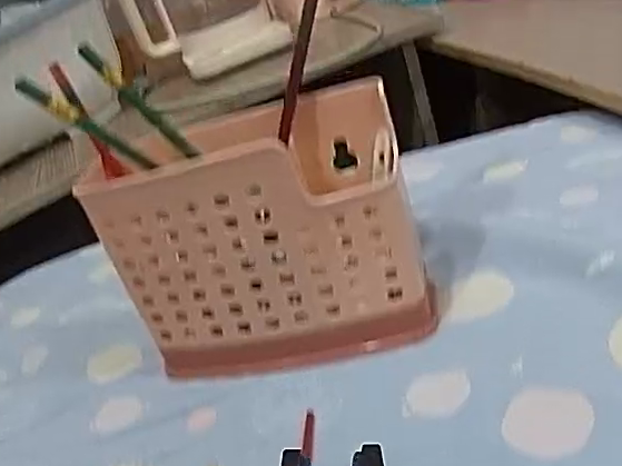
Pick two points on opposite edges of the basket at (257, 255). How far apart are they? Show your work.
Physical size ≈ 15.9 cm
Edge pixels: (223, 118), (285, 367)
Size in the image = √((285 − 223)² + (367 − 118)²) = 257 px
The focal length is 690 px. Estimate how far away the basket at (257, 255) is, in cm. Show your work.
Depth = focal length × physical size ÷ size in the image = 690 × 15.9 ÷ 257 = 42.7 cm
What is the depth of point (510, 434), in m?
0.333
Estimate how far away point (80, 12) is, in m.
0.735
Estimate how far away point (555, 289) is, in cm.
40.7
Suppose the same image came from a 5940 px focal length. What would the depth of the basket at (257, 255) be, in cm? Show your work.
Depth = focal length × physical size ÷ size in the image = 5940 × 15.9 ÷ 257 = 367.5 cm
